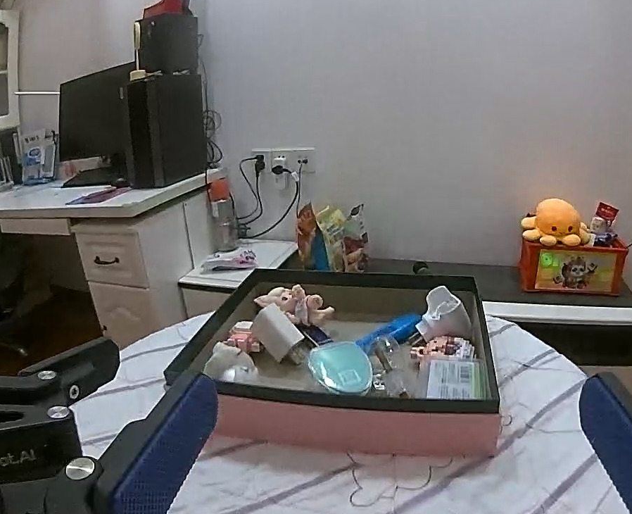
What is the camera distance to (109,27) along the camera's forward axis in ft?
5.30

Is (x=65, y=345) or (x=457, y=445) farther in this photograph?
(x=65, y=345)

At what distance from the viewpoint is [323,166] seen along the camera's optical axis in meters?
1.50

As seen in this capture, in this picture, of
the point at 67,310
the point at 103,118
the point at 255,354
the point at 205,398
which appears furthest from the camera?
the point at 67,310

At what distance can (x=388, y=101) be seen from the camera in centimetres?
135.4

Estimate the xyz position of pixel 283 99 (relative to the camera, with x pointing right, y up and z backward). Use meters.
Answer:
(-0.127, 0.551, -1.467)

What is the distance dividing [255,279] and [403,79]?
1.04m

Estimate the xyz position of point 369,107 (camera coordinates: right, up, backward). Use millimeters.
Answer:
(166, 498, -1381)

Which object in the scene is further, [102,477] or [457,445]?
[457,445]

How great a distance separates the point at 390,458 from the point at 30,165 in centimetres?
243.5

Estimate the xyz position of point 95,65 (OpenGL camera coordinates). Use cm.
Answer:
(-107.0, 86.7, -170.2)

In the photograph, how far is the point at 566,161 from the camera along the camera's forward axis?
122.2cm

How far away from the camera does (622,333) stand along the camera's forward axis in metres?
1.00

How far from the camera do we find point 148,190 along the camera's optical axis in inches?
52.53

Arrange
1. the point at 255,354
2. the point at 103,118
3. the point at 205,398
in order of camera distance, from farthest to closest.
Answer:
the point at 103,118
the point at 255,354
the point at 205,398

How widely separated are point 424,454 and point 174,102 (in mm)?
1375

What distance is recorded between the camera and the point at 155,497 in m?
0.08

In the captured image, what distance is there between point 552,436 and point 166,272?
1.25m

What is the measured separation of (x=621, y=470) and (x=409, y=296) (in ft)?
1.46

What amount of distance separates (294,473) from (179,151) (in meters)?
1.32

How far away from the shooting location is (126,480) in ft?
0.23

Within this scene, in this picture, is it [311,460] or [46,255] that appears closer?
[311,460]

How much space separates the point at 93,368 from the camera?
0.483ft
